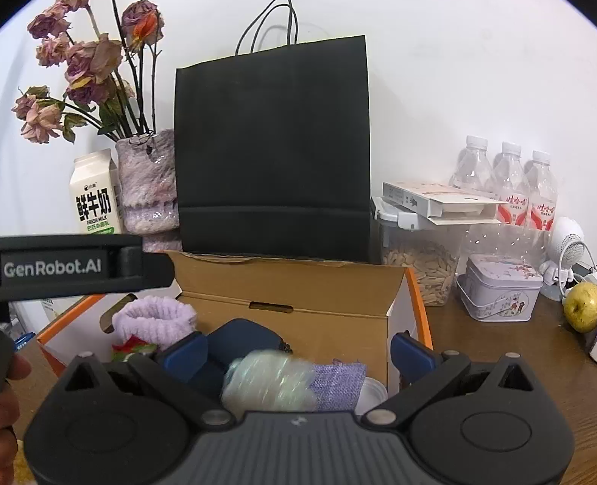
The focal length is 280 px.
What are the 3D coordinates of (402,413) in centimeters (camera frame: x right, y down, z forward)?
(2.4, 3.9, 5.3)

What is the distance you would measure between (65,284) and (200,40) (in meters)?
0.492

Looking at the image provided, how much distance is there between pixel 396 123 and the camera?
0.369 m

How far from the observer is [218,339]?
24.0 cm

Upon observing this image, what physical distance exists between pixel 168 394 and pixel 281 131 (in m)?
0.293

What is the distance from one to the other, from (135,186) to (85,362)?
1.147ft

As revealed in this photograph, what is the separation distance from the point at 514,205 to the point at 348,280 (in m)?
0.271

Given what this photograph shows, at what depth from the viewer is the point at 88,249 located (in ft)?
0.232

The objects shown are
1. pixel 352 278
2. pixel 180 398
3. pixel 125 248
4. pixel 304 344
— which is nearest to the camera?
pixel 180 398

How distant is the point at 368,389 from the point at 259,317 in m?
0.173

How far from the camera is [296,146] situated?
0.302m

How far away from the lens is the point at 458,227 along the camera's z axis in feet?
0.935

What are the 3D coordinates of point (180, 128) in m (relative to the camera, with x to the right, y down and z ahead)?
(-0.155, -0.153, 0.327)

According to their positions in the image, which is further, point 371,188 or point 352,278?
point 371,188

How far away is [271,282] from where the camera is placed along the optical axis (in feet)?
1.109

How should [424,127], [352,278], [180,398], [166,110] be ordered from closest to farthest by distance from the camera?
[180,398] < [352,278] < [424,127] < [166,110]

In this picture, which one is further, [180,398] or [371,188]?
[371,188]

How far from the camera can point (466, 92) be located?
1.056ft

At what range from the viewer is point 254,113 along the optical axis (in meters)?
0.302

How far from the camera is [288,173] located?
1.032 ft

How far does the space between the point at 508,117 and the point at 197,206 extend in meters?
0.482

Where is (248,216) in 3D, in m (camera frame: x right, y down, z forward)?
(-0.061, -0.033, 0.343)

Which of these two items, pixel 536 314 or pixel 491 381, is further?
pixel 536 314
